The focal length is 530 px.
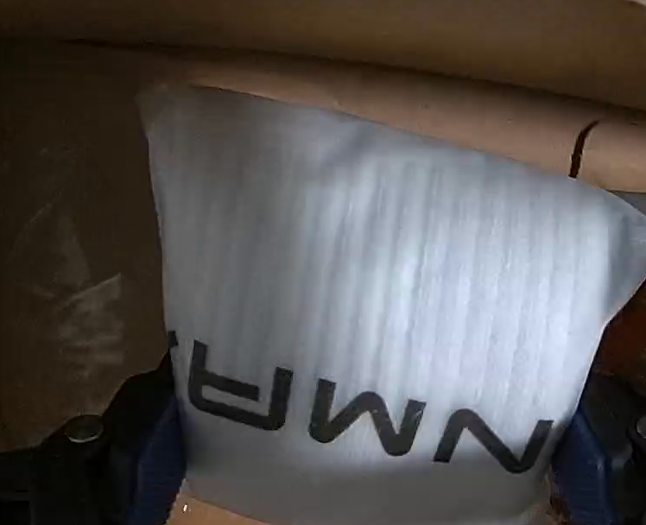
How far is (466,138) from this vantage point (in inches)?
6.07

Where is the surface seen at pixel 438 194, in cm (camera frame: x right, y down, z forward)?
(2.0, -1.2, 9.0)

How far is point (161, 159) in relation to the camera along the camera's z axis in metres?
0.09

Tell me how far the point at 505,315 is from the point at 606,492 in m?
0.04

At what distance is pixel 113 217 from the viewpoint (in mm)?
152

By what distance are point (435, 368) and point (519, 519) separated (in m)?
0.04

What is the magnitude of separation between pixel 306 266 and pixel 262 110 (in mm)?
29

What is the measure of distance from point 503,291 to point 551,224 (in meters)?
0.02

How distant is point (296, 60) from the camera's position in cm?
14.1

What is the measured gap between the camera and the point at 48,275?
0.16m

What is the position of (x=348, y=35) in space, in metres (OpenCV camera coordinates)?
(0.005, -0.046, 0.101)

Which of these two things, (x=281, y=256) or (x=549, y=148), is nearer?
(x=281, y=256)

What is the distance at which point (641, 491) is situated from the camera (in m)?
0.07

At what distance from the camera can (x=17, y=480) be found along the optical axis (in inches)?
2.94

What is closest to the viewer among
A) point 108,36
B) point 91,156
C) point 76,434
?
point 76,434

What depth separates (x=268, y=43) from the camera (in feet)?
0.40

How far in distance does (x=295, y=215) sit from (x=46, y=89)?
3.98 inches

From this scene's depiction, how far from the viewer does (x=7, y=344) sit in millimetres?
162

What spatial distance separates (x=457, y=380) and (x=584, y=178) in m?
0.11

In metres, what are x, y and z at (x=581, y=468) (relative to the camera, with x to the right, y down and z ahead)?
(0.043, 0.037, 0.078)

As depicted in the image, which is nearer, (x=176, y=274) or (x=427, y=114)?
(x=176, y=274)

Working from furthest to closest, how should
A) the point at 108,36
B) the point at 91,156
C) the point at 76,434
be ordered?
the point at 91,156 > the point at 108,36 > the point at 76,434

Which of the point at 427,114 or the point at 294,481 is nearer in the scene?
the point at 294,481
